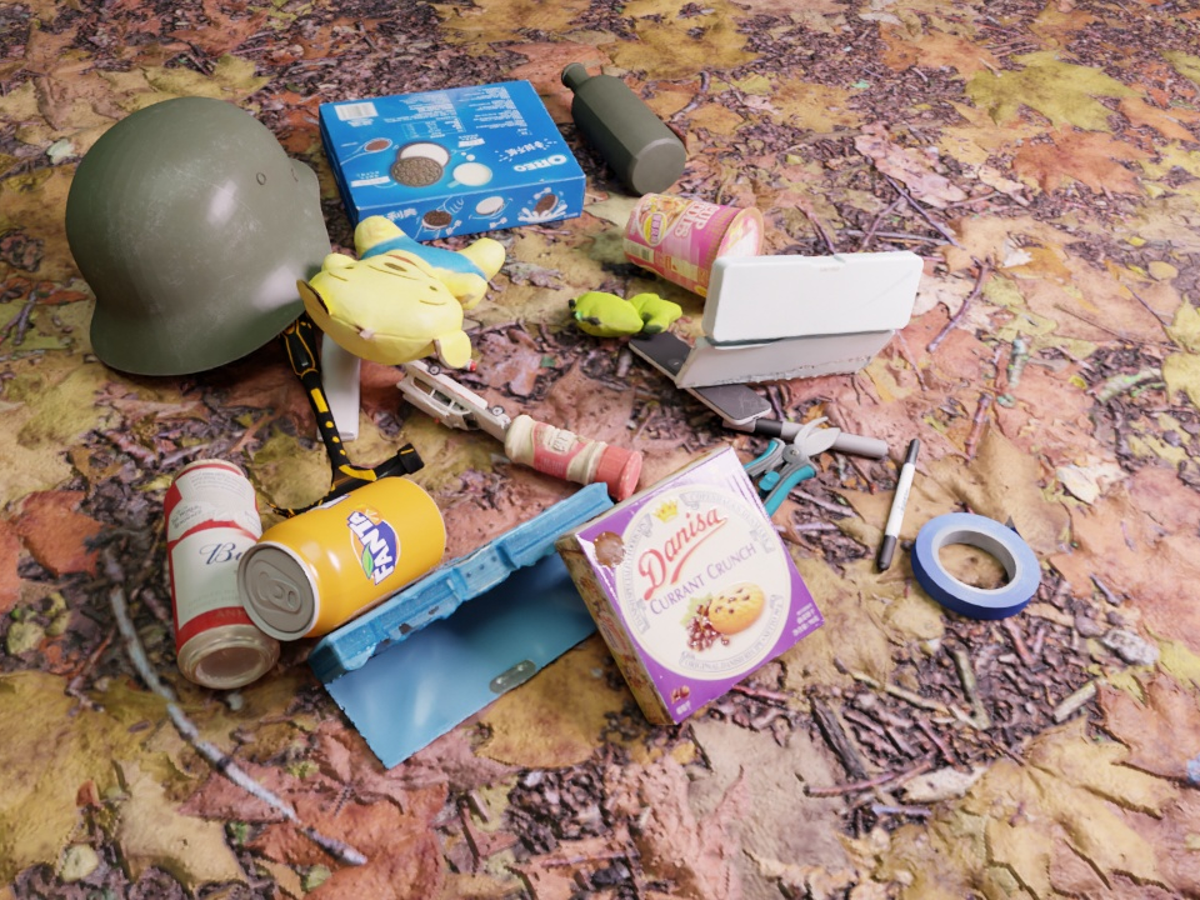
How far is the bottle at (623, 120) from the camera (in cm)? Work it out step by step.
Opposite edges: (562, 72), (674, 183)
Real size ≈ 17.2 cm
Apparent size = sqrt((674 - 562)^2 + (183 - 72)^2) = 158 px
Focal length ≈ 1150 px
Depth = focal length * real size / apparent size = 1150 * 17.2 / 158 = 125.2 cm
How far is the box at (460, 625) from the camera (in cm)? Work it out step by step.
Opposite edges: (319, 679), (613, 503)
Real size ≈ 24.0 cm
Apparent size = sqrt((613 - 319)^2 + (679 - 503)^2) = 343 px
Depth = focal length * real size / apparent size = 1150 * 24.0 / 343 = 80.5 cm
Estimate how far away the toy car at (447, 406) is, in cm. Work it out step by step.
Opposite edges: (402, 367), (505, 436)
Real size ≈ 10.5 cm
Apparent size = sqrt((505 - 402)^2 + (436 - 367)^2) = 124 px
Depth = focal length * real size / apparent size = 1150 * 10.5 / 124 = 97.4 cm
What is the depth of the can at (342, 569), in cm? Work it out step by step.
Opposite edges: (243, 607), (439, 510)
Real size ≈ 15.1 cm
Apparent size = sqrt((439 - 243)^2 + (607 - 510)^2) = 219 px
Depth = focal length * real size / apparent size = 1150 * 15.1 / 219 = 79.3 cm
